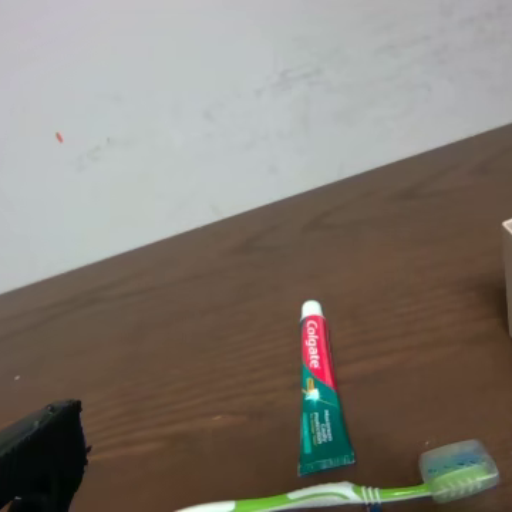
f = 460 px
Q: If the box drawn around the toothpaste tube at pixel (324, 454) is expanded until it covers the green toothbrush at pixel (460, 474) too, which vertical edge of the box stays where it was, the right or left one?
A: Left
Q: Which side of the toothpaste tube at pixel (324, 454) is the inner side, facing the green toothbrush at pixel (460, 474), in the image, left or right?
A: Right
